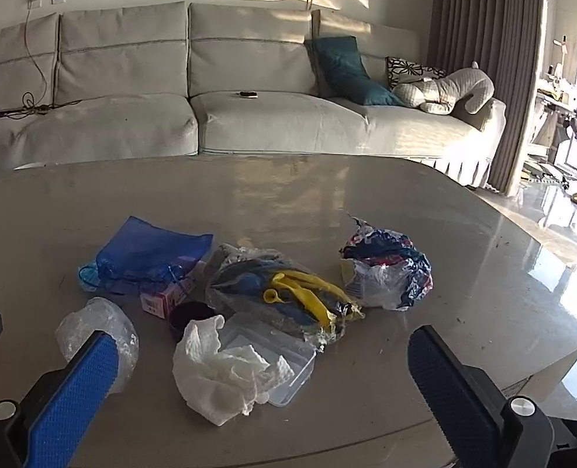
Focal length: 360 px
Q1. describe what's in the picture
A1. A gripper's two fingers are in front of a grey-brown tabletop holding crumpled plastic, a white tissue, a clear container and other odds and ends, with a long light-coloured sofa behind.

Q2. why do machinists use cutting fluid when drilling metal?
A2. It cools and lubricates the cut, so the tool lasts longer and the finish is better.

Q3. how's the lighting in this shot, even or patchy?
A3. Patchy, with sunlit spots and shadows

Q4. Please tell me the depth of the crumpled white paper tissue at (220, 374) as seen from the camera. Answer in inches. Answer in JSON.
A4. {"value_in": 9.7}

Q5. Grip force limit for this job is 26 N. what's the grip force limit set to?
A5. 26 N

